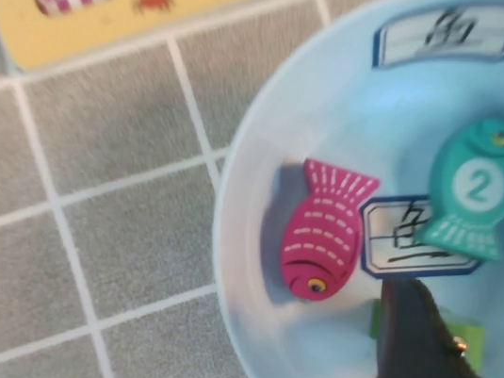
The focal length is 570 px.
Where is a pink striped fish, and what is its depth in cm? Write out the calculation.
Location: (321, 245)
Edge pixels: (306, 298), (343, 169)
Apparent size = √((343 - 306)² + (298 - 169)²) = 134 px
Physical size ≈ 3.8 cm
Depth = focal length · physical size / apparent size = 570 · 3.8 / 134 = 16.2 cm
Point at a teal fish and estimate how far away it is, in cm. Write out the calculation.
Location: (479, 165)
Edge pixels: (456, 251), (493, 119)
Apparent size = √((493 - 456)² + (251 - 119)²) = 137 px
Physical size ≈ 4.0 cm
Depth = focal length · physical size / apparent size = 570 · 4.0 / 137 = 16.6 cm
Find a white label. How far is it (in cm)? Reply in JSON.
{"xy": [468, 30], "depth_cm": 14.7}
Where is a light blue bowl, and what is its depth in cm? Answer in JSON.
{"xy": [378, 122], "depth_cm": 17.7}
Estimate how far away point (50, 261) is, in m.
0.173
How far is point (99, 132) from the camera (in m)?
0.175
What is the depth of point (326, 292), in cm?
16.2
